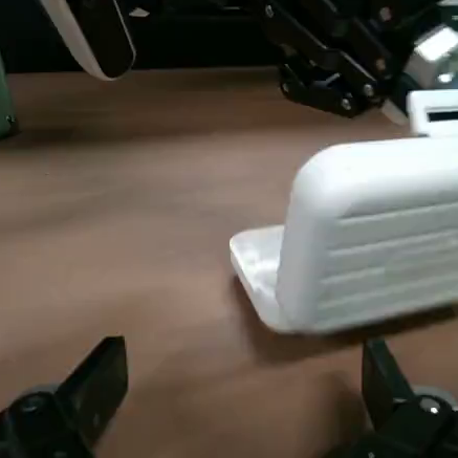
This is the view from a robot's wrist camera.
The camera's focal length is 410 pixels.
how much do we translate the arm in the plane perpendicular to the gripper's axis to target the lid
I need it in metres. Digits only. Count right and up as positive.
[+0.062, +0.048]
